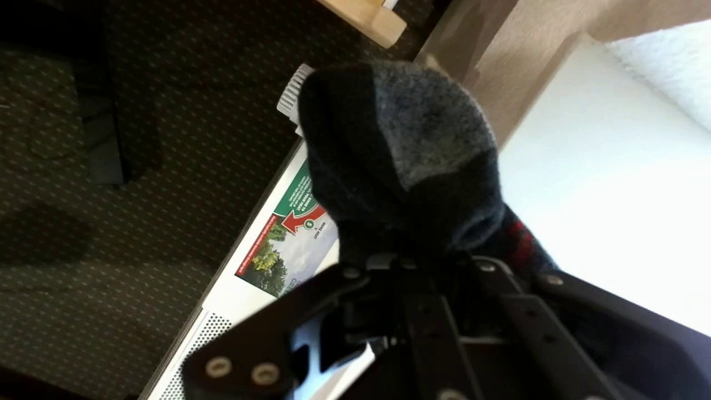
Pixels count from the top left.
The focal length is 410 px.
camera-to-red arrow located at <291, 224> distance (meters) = 0.445
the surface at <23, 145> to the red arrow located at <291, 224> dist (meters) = 0.914
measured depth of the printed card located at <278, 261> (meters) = 0.451
